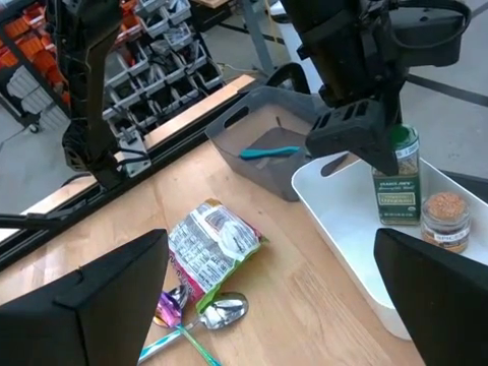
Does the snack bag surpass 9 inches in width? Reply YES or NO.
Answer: NO.
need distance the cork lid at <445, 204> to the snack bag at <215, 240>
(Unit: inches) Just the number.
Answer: 10.1
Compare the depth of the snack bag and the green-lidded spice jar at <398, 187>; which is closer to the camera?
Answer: green-lidded spice jar
